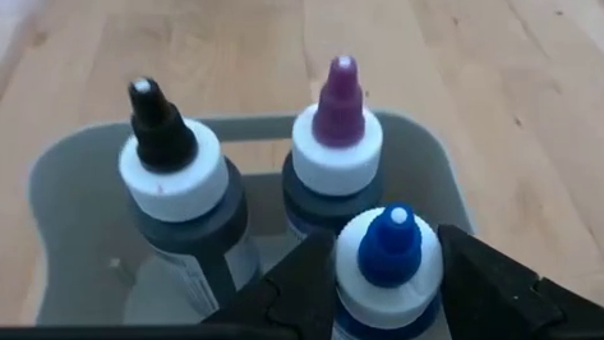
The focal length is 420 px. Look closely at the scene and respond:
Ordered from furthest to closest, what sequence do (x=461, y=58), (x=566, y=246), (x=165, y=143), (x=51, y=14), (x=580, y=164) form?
(x=51, y=14) → (x=461, y=58) → (x=580, y=164) → (x=566, y=246) → (x=165, y=143)

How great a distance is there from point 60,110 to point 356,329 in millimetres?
241

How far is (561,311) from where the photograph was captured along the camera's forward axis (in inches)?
2.24

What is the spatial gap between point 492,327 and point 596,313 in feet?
0.06

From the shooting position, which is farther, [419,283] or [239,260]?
[239,260]

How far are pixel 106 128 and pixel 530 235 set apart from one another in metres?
0.20

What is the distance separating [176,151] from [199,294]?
0.221ft

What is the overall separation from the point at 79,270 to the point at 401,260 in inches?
4.95

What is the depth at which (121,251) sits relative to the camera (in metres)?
0.18

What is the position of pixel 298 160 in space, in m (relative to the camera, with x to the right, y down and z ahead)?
(-0.001, -0.003, 0.123)

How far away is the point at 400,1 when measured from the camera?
0.34m

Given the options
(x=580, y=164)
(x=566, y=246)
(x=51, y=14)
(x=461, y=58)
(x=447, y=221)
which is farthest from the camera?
(x=51, y=14)

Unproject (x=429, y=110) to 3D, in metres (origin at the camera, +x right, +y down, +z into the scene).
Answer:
(0.084, -0.039, 0.265)

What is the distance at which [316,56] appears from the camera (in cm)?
29.7

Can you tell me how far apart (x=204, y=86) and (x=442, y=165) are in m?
0.18

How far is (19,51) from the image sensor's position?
11.74 inches

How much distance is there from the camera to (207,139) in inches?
4.75

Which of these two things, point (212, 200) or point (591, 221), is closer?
point (212, 200)

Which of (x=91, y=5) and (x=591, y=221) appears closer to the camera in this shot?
(x=591, y=221)

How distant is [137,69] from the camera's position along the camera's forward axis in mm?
288

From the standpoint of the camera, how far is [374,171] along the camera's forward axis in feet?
0.41

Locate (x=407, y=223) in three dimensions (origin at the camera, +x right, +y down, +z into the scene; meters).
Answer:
(0.021, 0.010, 0.080)

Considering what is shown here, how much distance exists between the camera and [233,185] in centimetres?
13.2
